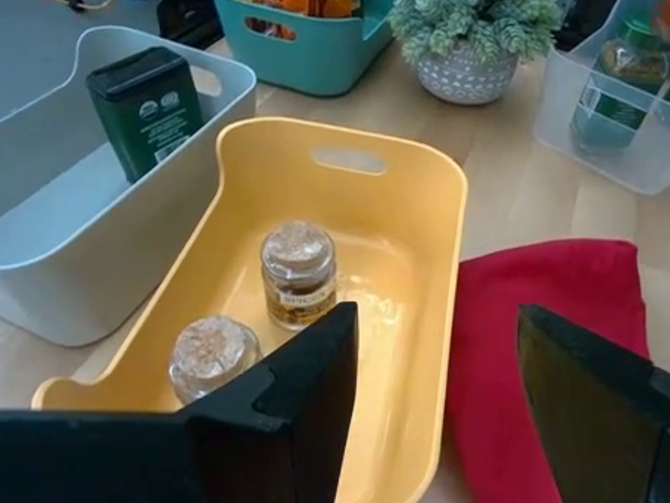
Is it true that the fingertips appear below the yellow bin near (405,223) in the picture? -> Yes.
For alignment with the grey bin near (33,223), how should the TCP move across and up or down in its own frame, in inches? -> To line the gripper up with the grey bin near (33,223) in its own frame, it should move 9.4 inches left and 1.6 inches down.
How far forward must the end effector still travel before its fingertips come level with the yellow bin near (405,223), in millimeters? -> Close to 199 millimeters.
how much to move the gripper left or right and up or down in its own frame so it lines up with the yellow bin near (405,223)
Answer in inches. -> The alignment correction needed for the yellow bin near (405,223) in the gripper frame is 0.2 inches right and 1.5 inches down.
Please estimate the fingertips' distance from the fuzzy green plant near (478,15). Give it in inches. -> About 13.6 inches from the fuzzy green plant near (478,15).
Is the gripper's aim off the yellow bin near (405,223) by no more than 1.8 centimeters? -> no
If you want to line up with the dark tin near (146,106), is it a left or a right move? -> I'd say left.
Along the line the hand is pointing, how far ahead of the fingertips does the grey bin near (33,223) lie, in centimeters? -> 20.5 centimeters along the approach axis.
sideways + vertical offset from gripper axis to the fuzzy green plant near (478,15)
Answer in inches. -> In the gripper's own frame, pointing the fingers straight at the fuzzy green plant near (478,15) calls for a shift of 2.7 inches right and 3.7 inches up.
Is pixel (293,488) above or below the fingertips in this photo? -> Pixel (293,488) appears below the fingertips in the photo.
